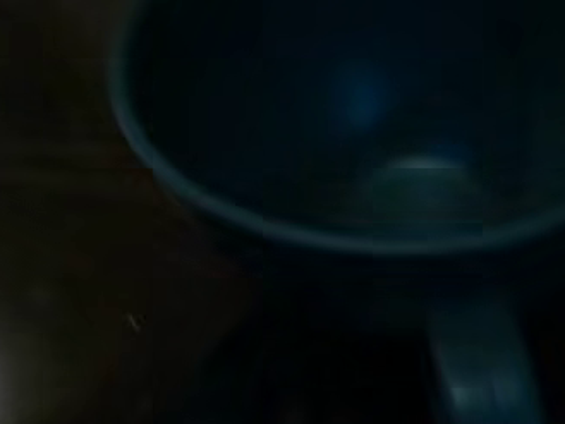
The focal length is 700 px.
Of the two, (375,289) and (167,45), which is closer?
(375,289)

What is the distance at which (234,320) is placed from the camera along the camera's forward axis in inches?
6.03

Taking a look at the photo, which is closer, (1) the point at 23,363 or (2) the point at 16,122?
(1) the point at 23,363

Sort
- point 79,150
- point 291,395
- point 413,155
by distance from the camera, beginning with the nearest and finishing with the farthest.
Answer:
point 291,395, point 413,155, point 79,150

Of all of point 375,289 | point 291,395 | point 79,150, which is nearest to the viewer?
point 375,289

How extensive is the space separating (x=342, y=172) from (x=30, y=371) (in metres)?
0.080

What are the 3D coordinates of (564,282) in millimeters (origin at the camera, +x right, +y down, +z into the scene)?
(39, 10, 92)

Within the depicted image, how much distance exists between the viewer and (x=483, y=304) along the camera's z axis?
9.0 centimetres

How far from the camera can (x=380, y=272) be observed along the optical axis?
0.273 ft

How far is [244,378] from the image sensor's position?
10.0cm

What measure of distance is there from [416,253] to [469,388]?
0.063 feet

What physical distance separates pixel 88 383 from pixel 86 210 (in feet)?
0.171

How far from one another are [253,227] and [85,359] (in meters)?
0.087

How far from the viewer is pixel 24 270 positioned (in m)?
0.176

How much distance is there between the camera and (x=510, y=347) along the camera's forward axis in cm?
8.6

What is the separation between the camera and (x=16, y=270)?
0.177 metres

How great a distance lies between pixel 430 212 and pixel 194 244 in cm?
5.8

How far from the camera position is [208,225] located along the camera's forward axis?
90 mm

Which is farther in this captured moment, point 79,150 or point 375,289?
point 79,150

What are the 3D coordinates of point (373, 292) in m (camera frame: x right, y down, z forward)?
(0.012, 0.010, 0.088)

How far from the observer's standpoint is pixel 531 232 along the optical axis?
0.078 meters

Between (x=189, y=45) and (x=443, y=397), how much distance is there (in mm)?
72

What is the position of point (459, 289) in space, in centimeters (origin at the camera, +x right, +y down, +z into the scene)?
(2.2, 1.0, 8.6)
